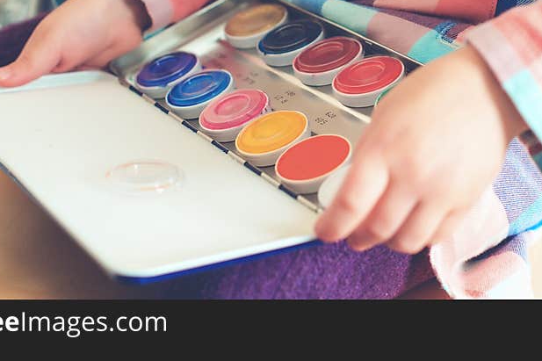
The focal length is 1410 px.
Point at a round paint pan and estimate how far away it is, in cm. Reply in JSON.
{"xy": [312, 162], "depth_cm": 54.4}
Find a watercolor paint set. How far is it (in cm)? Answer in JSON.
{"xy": [190, 133], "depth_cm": 58.0}
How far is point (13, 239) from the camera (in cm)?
58.5
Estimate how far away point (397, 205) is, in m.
0.490
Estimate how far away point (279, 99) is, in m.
0.591
